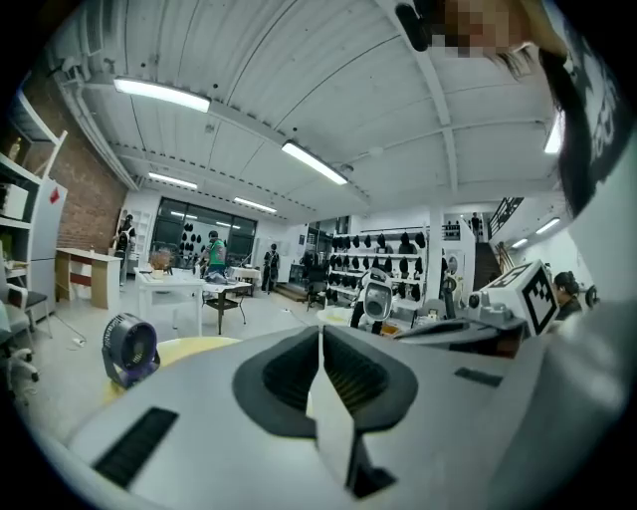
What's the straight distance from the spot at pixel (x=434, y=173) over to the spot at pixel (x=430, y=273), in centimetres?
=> 176.6
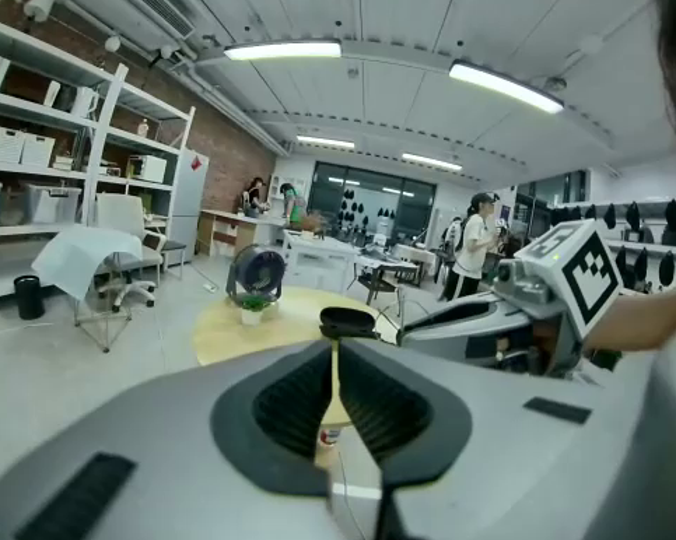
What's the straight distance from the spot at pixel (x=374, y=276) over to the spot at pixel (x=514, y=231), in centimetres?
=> 498.4
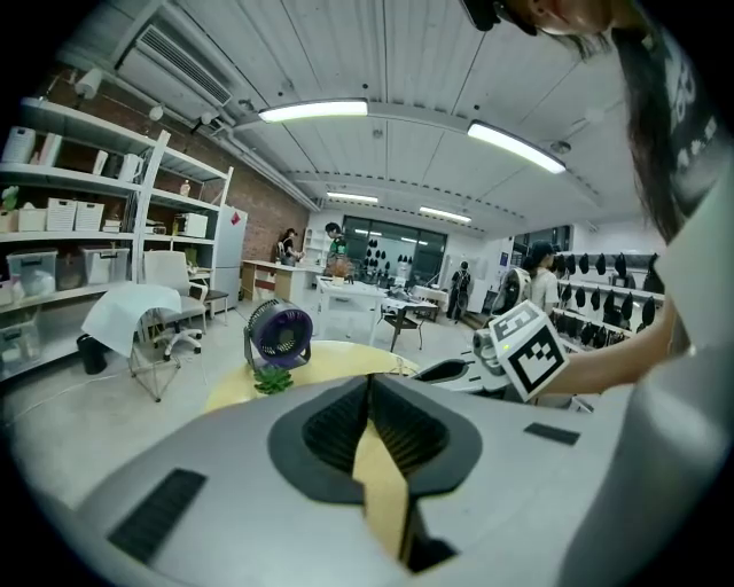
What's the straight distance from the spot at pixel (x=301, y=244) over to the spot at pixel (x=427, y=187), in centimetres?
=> 356.3
